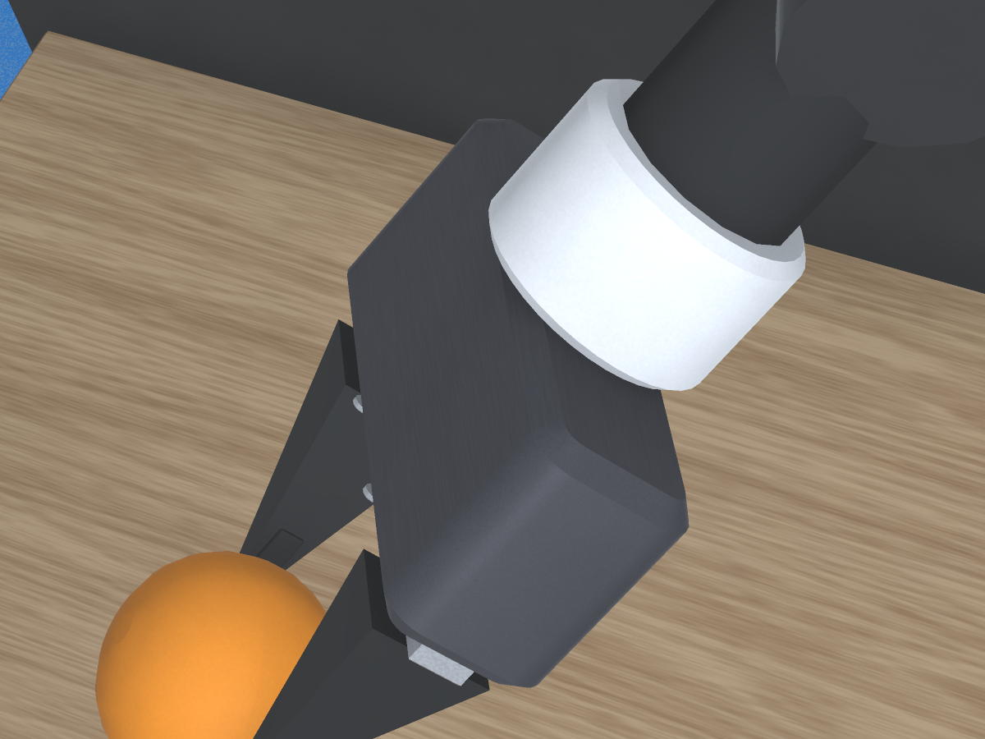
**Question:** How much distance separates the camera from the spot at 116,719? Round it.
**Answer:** Roughly 76 cm from the viewpoint.

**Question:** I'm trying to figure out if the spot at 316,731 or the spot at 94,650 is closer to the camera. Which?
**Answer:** That would be the spot at 316,731.

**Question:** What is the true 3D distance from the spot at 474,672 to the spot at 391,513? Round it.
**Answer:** roughly 4 cm

